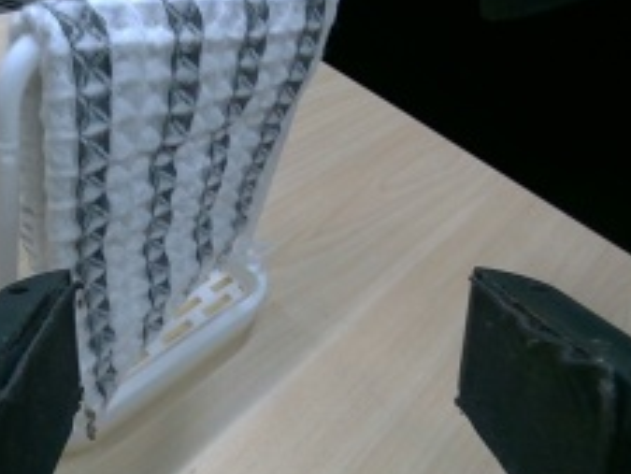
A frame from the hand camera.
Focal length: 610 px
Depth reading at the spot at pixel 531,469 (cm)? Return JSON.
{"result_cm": 8.6}
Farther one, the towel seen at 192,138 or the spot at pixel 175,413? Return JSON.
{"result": "spot at pixel 175,413"}
